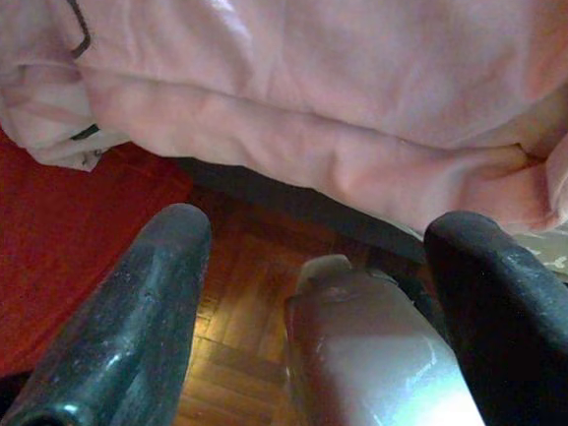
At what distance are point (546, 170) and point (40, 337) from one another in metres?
0.432

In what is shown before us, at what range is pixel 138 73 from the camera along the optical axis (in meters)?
0.178

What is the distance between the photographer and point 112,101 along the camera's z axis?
0.194 meters

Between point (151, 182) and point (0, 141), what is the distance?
0.193m

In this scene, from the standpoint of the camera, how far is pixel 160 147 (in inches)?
8.04

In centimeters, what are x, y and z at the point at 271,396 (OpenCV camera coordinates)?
(-1.8, 25.0, 54.4)

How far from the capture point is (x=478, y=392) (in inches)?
2.97

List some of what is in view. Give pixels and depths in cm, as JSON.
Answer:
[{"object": "wood floor", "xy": [239, 307], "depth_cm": 56.7}]

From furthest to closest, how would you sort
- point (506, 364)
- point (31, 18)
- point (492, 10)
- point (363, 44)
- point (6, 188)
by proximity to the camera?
point (6, 188) > point (31, 18) > point (363, 44) > point (492, 10) > point (506, 364)

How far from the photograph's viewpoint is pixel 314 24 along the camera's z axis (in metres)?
0.145

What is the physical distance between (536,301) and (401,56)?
0.341ft

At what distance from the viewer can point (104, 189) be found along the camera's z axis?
393mm

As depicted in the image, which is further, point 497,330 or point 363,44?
point 363,44

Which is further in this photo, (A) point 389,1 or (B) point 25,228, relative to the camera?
(B) point 25,228

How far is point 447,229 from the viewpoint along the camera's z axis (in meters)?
0.091

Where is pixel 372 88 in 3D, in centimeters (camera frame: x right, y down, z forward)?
(3.4, -4.8, 15.0)

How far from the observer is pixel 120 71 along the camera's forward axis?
181mm
